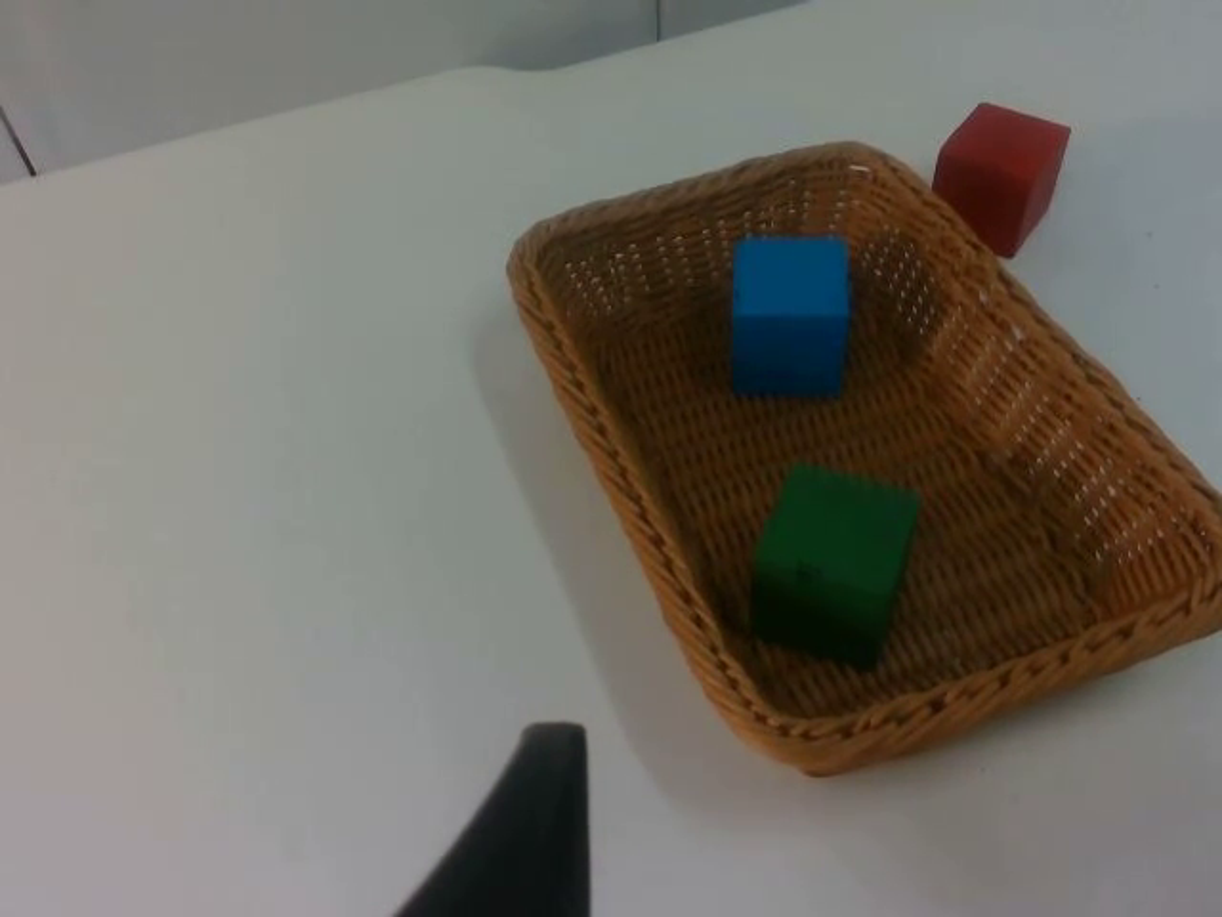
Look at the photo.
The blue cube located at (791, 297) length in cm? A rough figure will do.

roughly 7 centimeters

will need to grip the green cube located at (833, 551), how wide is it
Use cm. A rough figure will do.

roughly 5 centimeters

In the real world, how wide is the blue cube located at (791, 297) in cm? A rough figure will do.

roughly 5 centimeters

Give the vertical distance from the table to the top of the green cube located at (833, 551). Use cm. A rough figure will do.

roughly 6 centimeters

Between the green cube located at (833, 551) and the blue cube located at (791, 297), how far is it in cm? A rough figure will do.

roughly 14 centimeters

